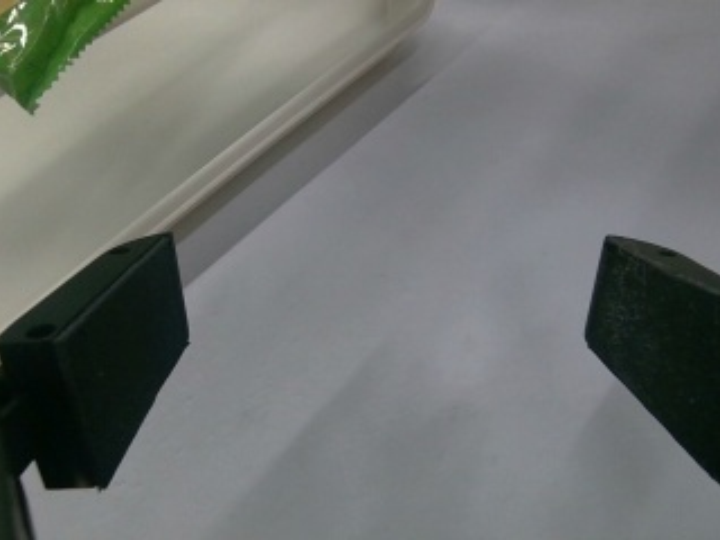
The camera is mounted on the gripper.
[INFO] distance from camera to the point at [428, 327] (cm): 15
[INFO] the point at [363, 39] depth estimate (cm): 24
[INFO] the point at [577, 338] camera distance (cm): 14
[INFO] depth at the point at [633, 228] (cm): 15
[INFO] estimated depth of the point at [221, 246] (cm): 18
